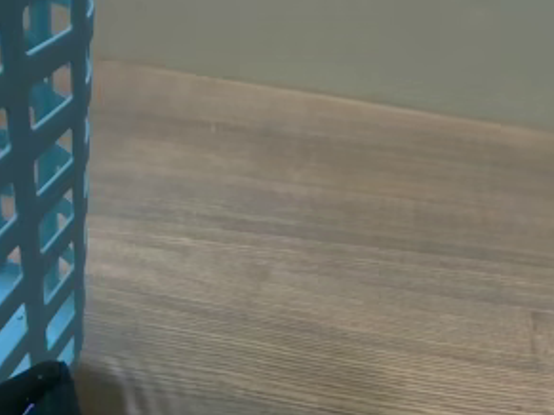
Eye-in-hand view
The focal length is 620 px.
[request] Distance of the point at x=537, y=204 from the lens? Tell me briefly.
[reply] It's about 472 millimetres away.
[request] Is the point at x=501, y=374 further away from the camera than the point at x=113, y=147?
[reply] no
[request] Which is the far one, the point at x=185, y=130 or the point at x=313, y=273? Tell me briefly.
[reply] I'd go with the point at x=185, y=130.
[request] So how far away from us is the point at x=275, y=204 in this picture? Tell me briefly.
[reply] Roughly 455 millimetres from the viewpoint.
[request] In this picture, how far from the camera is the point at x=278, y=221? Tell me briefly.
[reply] Roughly 436 millimetres.
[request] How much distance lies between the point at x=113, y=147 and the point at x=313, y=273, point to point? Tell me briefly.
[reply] Somewhere around 212 millimetres.
